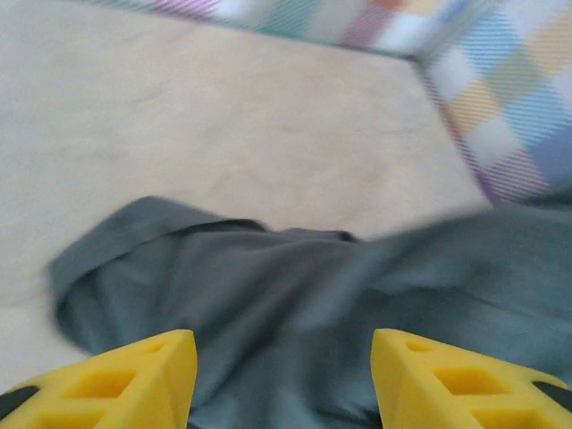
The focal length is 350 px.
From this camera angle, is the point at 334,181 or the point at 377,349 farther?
the point at 334,181

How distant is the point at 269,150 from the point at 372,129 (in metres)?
0.223

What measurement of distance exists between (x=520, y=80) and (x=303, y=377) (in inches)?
28.52

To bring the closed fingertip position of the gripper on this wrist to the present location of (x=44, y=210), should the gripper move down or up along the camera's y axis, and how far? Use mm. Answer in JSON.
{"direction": "up", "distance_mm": 40}

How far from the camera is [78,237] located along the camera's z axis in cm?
30.9

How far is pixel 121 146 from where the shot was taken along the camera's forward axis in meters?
0.365

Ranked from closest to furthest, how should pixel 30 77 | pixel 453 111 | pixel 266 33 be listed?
1. pixel 30 77
2. pixel 266 33
3. pixel 453 111

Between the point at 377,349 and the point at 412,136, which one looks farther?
the point at 412,136

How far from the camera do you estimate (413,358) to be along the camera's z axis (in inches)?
2.84

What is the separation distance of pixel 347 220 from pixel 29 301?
35.7 cm

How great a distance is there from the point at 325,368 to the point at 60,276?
0.216m

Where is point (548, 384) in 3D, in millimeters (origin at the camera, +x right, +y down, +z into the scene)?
(48, 31, 63)

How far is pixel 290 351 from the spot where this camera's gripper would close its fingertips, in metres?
0.148

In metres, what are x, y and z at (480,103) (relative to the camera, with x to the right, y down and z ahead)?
(0.418, -0.236, 0.728)

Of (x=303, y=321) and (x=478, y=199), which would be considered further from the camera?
(x=478, y=199)

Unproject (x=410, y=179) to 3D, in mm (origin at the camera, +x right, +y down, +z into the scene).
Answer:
(216, -61, 583)

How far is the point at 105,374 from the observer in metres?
0.071

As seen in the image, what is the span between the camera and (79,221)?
315 mm

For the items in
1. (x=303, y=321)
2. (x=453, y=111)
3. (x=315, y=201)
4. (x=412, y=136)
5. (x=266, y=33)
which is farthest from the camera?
(x=453, y=111)

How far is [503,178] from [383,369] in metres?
0.765

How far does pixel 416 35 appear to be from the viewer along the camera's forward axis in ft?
2.412

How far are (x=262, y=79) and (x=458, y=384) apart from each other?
50.3 centimetres

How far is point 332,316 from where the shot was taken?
228 mm

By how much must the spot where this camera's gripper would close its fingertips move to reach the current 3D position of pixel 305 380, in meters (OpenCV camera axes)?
(0.015, 0.069, 0.128)

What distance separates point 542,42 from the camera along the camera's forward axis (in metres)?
0.628

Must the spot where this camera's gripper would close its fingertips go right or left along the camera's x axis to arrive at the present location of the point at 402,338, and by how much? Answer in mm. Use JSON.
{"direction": "right", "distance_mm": 28}

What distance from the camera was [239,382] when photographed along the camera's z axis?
249 mm
